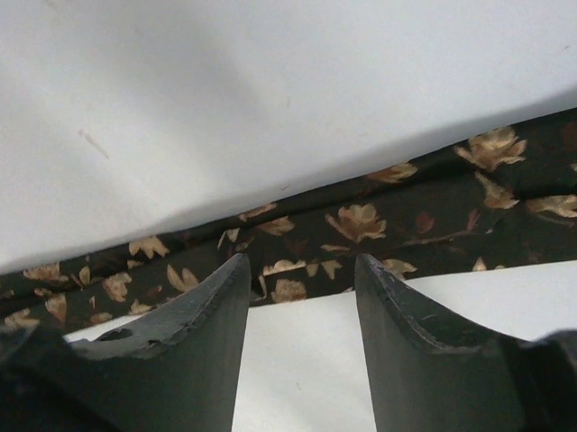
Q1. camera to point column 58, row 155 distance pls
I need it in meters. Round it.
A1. 0.27 m

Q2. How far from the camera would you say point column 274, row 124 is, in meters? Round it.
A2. 0.22 m

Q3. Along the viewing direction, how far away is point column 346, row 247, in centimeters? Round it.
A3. 22 cm

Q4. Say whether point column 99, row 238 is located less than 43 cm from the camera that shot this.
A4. yes

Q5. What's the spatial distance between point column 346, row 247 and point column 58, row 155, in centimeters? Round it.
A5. 20 cm

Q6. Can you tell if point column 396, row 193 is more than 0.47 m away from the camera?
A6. no

